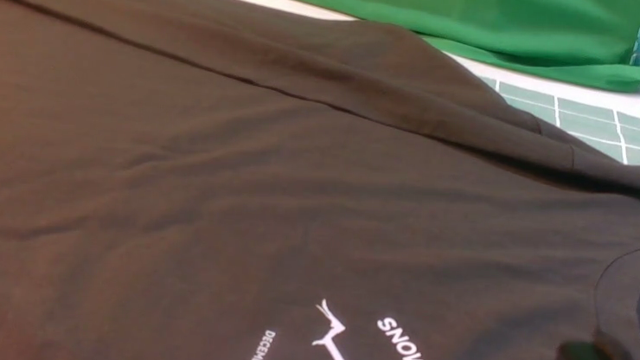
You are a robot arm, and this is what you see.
Input: Which has the lower depth value, the point at x=524, y=212 or the point at x=493, y=92? Reply in plain English.
Output: The point at x=524, y=212 is closest.
Input: is the camera less than 300 millimetres away from the point at x=60, y=38
Output: no
Input: Where along the depth axis is the point at x=137, y=305, counting from the camera? Roughly is fine. Reply in plain English.
Output: Its depth is about 360 millimetres.
Input: The point at x=236, y=64 or the point at x=498, y=235, which one's closer? Reply in plain English.
Output: The point at x=498, y=235 is in front.
Input: Camera-to-point at x=483, y=274 range? Roughly is fine. Reply in plain English.
Output: It's about 421 millimetres away.
Input: I need the actual distance from the point at x=498, y=235 to the point at x=236, y=64, not the on-screen one. Roughly is fine. Reply in plain English.
Output: 246 millimetres
